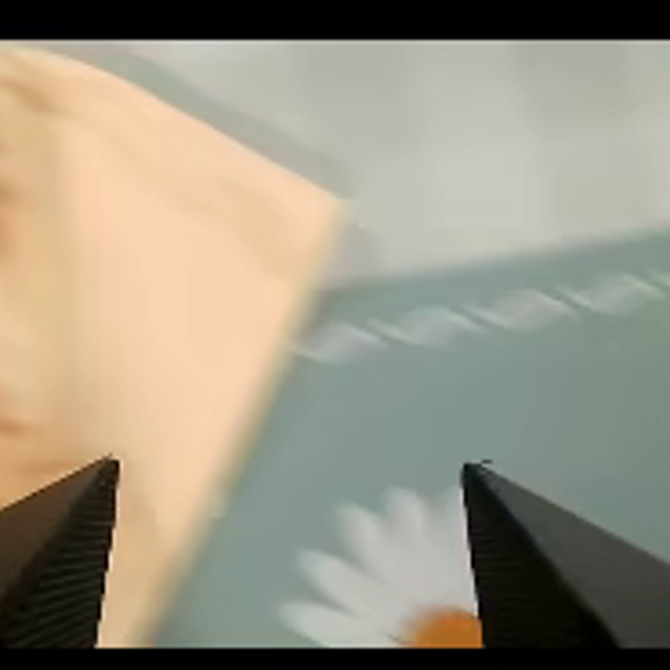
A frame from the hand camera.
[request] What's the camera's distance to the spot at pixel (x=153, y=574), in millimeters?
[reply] 297 millimeters
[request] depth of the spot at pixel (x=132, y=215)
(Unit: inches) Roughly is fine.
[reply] 12 inches
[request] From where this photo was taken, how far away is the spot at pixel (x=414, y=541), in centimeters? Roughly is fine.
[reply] 31 centimeters
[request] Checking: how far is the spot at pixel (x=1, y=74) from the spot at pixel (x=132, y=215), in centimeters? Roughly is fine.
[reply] 6 centimeters
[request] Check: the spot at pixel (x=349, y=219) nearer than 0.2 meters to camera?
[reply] No
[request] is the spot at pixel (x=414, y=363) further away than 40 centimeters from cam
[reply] No
